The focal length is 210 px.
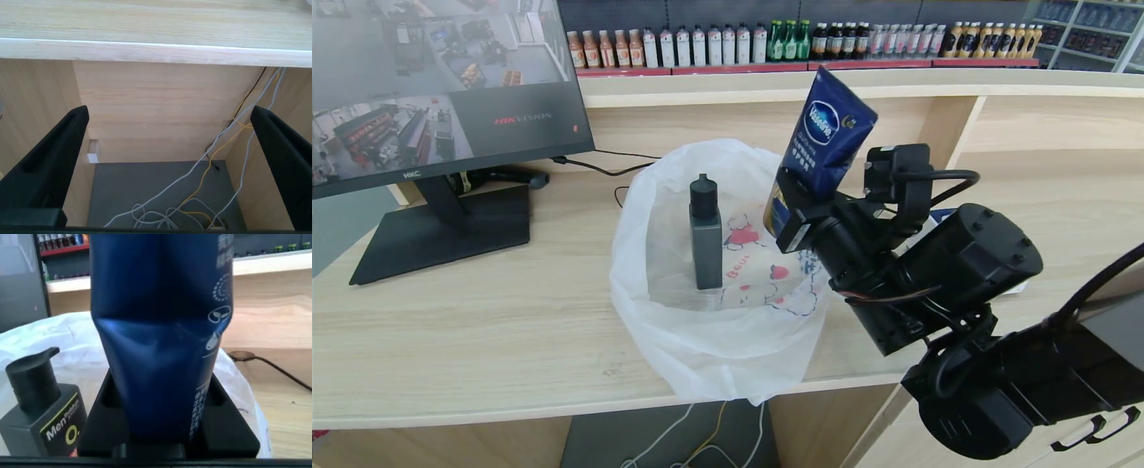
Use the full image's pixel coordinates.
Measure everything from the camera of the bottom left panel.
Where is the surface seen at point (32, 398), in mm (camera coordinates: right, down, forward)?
(-87, 33, 144)

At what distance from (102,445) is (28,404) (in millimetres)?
109

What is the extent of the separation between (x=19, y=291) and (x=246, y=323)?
0.407 meters

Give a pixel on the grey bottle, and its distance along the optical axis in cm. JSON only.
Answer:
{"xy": [44, 422], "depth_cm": 14.5}

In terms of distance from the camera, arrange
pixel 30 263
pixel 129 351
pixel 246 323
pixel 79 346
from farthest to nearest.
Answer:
pixel 246 323 → pixel 30 263 → pixel 79 346 → pixel 129 351

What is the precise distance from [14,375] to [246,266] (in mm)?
296

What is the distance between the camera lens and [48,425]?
0.482 feet

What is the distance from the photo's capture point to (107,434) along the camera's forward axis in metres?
0.068

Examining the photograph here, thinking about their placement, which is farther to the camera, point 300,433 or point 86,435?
point 300,433

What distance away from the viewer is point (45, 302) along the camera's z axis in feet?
1.145

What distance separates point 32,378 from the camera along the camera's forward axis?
14.0cm

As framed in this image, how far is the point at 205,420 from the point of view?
0.074 m

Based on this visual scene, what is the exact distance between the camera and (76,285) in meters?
0.358

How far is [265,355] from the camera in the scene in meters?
0.391

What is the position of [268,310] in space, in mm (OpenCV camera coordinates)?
(197, -71, 386)

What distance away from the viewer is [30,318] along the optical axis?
35.4cm

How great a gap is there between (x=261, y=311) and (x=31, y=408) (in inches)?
15.15

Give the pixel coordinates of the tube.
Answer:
[160, 331]

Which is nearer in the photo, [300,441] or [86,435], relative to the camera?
[86,435]
